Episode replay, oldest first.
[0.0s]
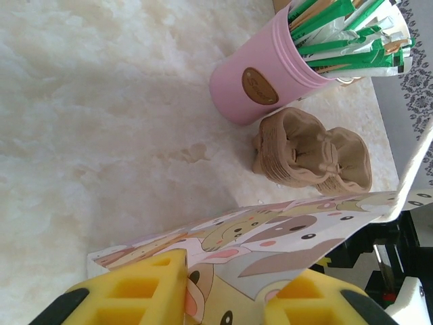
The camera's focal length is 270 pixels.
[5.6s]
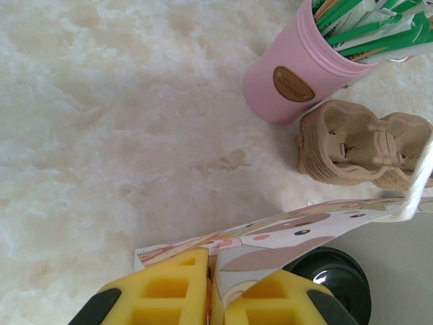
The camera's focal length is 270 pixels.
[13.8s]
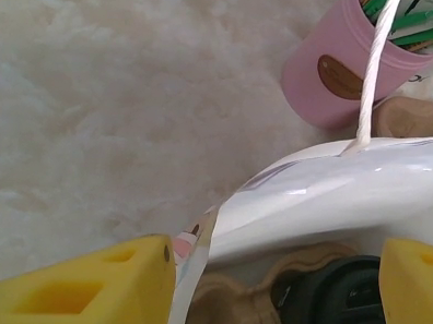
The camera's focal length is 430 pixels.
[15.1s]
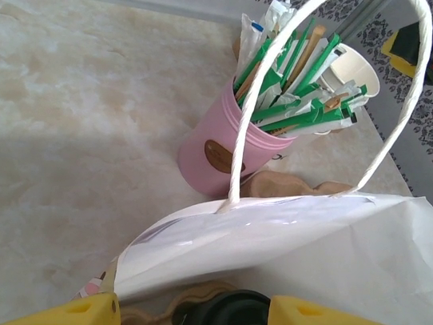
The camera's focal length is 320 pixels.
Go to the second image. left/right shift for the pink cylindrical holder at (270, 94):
7 centimeters to the right.
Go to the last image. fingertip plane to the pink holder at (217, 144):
29 centimeters.
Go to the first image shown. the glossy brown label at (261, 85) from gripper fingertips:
28 centimeters.
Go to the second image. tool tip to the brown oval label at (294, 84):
27 centimeters.
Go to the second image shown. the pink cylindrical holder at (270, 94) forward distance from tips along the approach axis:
29 centimeters.
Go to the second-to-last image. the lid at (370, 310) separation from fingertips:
20 centimeters.
